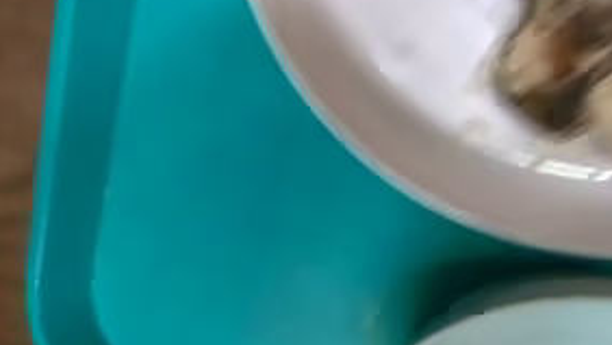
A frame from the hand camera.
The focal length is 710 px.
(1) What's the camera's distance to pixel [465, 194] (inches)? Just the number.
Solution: 7
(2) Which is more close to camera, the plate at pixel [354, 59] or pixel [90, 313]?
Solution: plate at pixel [354, 59]
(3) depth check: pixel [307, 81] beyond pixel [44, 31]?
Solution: No
